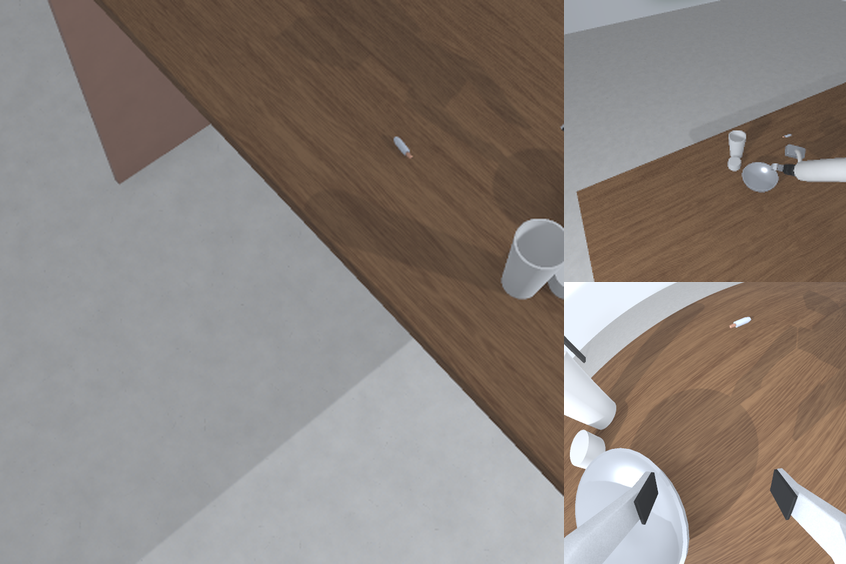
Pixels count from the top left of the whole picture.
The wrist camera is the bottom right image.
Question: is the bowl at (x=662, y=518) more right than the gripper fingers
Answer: no

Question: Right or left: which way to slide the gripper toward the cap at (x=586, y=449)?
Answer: left

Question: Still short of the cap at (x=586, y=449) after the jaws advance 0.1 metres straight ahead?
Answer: no

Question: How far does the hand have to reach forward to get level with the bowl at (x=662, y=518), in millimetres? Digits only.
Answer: 17

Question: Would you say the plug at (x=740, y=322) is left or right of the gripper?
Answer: right

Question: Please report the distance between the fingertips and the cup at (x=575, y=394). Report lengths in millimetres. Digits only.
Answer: 174

